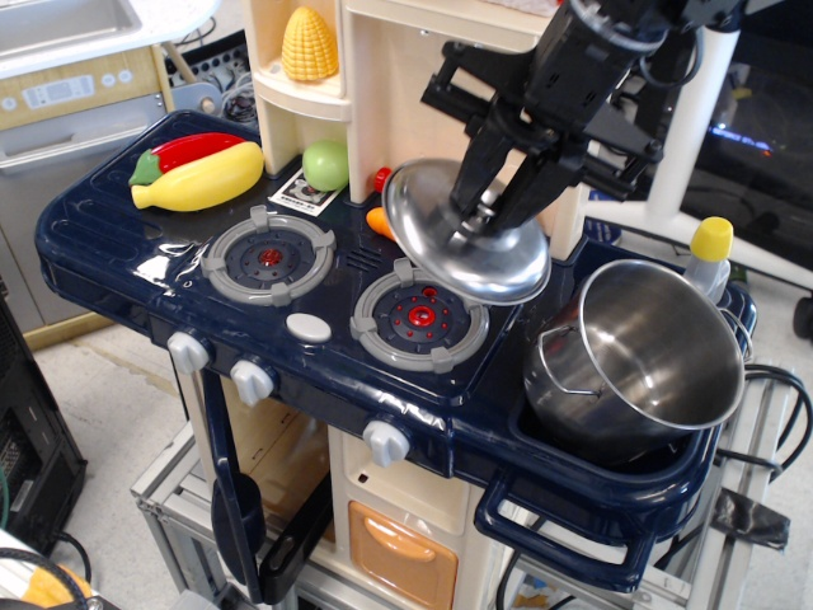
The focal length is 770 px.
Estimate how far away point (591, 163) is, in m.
0.331
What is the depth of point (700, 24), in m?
0.273
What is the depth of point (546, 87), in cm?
29.9
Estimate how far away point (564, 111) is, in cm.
30.5
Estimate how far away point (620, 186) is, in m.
0.333
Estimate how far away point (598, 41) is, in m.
0.270
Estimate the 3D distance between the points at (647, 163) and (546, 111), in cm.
4.9
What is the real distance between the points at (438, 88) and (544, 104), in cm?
4.6
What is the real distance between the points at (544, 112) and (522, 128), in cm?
2.0
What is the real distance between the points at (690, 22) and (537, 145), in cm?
8.0
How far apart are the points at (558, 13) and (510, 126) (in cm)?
4.9
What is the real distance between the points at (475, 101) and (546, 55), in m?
0.040
